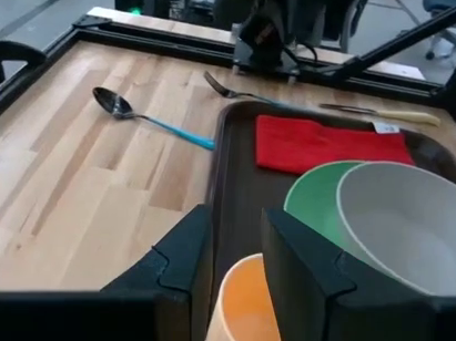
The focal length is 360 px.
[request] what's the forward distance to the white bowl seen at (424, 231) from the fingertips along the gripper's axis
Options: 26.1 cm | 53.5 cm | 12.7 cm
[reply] 26.1 cm
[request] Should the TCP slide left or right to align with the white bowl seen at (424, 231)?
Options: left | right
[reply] right
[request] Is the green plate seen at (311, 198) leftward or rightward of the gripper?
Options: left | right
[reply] right
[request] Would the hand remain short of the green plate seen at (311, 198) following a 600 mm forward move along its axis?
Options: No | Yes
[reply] No
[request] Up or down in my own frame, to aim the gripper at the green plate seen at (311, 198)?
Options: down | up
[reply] down
